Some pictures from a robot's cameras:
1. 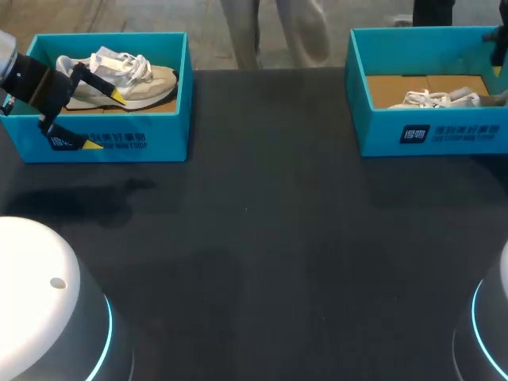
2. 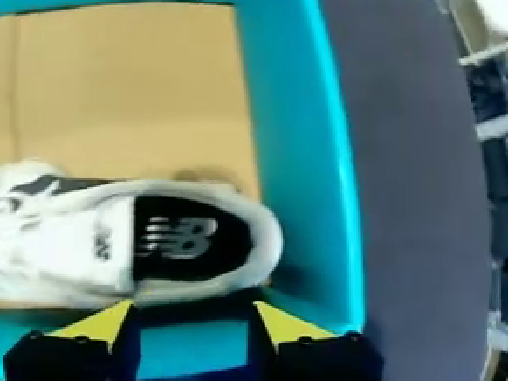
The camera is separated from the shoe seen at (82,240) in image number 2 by 18.5 cm.
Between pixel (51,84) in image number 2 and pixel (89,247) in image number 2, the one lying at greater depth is pixel (51,84) in image number 2.
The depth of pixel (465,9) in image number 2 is 161.5 cm.
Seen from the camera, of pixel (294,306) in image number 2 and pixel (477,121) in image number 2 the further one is pixel (477,121) in image number 2.
